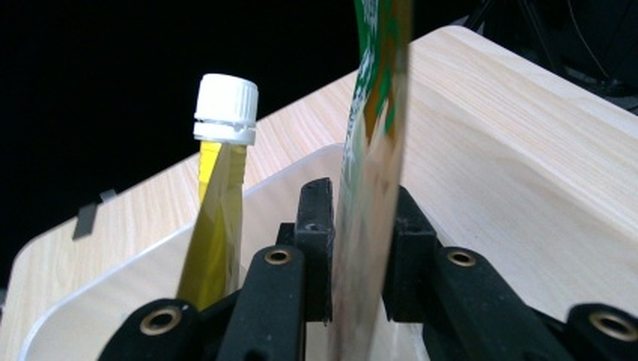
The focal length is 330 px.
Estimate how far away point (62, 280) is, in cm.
33.3
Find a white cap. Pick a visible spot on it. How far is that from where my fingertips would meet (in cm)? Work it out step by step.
Where the fingertips would meet: at (344, 199), depth ~ 11.2 cm
White cap: at (229, 94), depth ~ 10.3 cm
Forward = object depth - fingertip depth = 10.3 - 11.2 = -0.9 cm
Right of the fingertips ~ -3.7 cm
Down from the fingertips ~ -3.4 cm
Distance = sqrt(forward**2 + right**2 + down**2) = sqrt((-0.9)**2 + (-3.7)**2 + (-3.4)**2) = 5.1 cm
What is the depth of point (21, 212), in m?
0.794
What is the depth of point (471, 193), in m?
0.275
